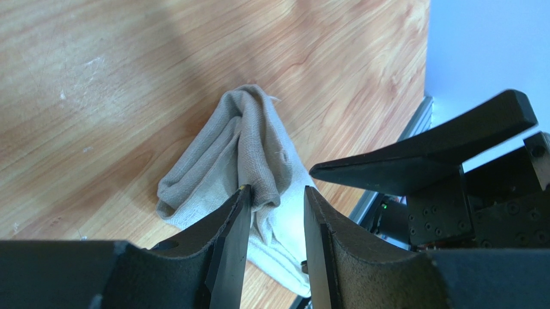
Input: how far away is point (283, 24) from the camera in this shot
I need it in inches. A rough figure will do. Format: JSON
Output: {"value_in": 8}
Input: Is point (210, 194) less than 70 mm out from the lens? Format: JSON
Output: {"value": false}
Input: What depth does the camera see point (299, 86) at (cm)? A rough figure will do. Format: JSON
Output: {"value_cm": 24}
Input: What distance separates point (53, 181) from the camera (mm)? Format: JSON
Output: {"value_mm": 119}
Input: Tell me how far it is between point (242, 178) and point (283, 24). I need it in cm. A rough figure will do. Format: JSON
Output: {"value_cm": 12}
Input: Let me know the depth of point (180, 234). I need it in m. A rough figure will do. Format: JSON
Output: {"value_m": 0.08}
